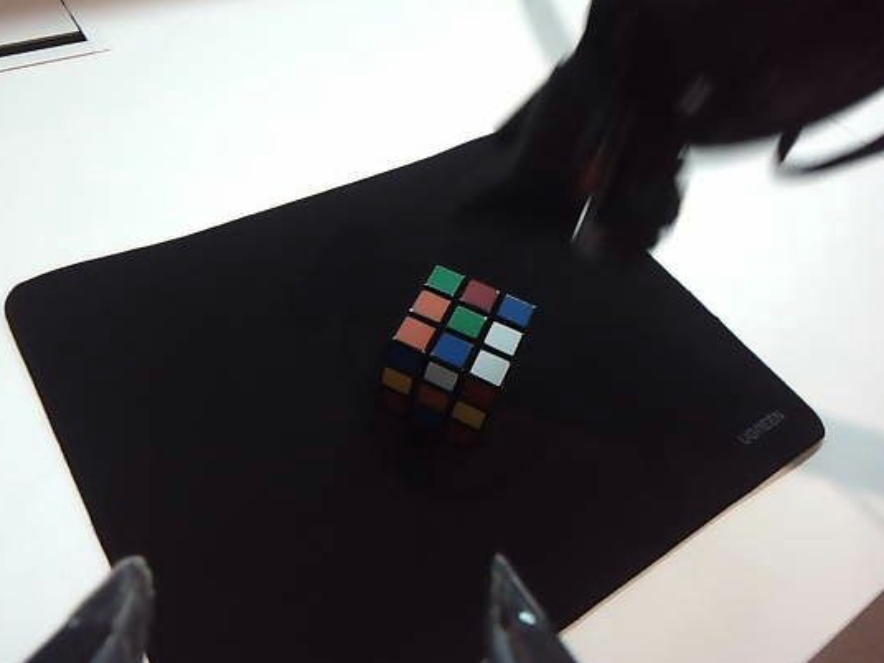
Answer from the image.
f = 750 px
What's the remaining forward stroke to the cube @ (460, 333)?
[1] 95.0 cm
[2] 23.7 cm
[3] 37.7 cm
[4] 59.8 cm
[2] 23.7 cm

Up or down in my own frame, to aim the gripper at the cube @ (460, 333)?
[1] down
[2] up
[1] down

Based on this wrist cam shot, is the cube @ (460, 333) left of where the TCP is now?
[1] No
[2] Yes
[1] No

